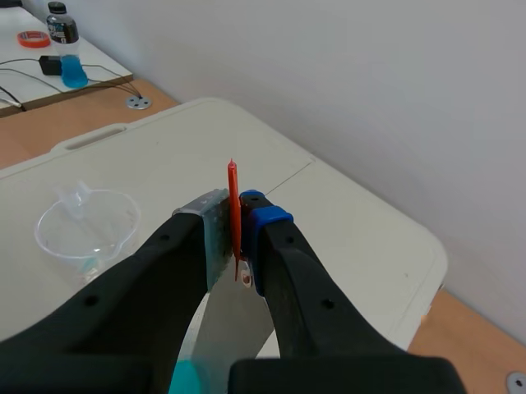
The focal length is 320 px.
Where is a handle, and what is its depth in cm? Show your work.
Pixel: (103, 133)
Opposite edges: (51, 151), (126, 125)
Span in the image = √((126 − 51)² + (151 − 125)²) = 79 px
Physical span ≈ 12.3 cm
Depth = focal length × physical span / span in the image = 320 × 12.3 / 79 = 49.8 cm
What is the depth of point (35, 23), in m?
1.16
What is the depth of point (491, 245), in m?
0.60
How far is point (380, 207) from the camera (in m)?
0.53
